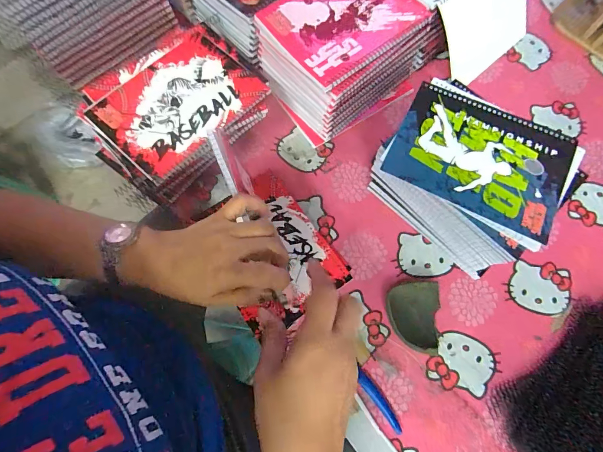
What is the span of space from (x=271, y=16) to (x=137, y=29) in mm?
228

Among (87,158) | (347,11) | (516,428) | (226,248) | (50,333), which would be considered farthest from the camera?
(87,158)

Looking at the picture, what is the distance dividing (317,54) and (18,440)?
0.468 metres

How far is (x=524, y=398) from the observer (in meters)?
0.414

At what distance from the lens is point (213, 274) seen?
0.287 m

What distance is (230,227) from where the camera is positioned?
1.016ft

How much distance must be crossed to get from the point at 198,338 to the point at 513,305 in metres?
0.430

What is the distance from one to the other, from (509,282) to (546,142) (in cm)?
18.8

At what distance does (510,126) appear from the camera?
0.413 meters

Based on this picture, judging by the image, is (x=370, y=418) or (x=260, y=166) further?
(x=260, y=166)

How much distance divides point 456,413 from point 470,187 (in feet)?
0.908

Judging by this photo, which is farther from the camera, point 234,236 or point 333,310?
point 234,236

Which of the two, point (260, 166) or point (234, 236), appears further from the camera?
point (260, 166)

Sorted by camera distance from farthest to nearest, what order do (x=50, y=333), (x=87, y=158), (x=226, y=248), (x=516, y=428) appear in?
(x=87, y=158), (x=516, y=428), (x=226, y=248), (x=50, y=333)

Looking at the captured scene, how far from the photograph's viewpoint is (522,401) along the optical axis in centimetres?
41.4

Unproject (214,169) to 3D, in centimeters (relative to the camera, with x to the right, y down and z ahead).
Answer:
(-13.1, -8.5, 51.0)

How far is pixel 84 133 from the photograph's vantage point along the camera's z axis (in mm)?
1333

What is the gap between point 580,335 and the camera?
437 millimetres

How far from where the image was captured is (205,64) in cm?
47.5

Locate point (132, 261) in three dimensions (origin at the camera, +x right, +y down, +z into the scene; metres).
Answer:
(-0.151, 0.032, 0.303)

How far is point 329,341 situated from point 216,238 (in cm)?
13.2

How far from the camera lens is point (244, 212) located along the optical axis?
331 mm

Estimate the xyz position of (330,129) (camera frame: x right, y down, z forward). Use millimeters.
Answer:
(44, -146, 515)
